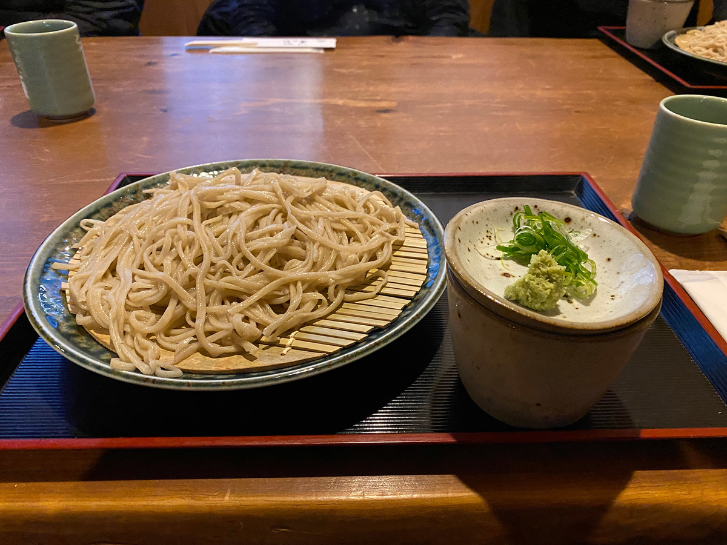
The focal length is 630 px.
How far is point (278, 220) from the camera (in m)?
0.370
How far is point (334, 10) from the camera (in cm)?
110.0
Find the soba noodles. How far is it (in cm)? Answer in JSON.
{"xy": [225, 264], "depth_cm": 34.4}
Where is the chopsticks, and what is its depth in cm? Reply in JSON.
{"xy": [263, 44], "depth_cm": 84.8}
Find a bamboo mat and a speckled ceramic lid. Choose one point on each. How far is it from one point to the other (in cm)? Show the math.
Bamboo mat: at (323, 328), depth ≈ 32.0 cm
Speckled ceramic lid: at (597, 240), depth ≈ 30.9 cm
Gap across the image ≈ 14.3 cm
Depth gap = 32.0 - 30.9 = 1.1 cm
Distance = √(gap across the image² + depth gap²) = √(14.3² + 1.1²) = 14.3 cm
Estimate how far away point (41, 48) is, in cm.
55.7
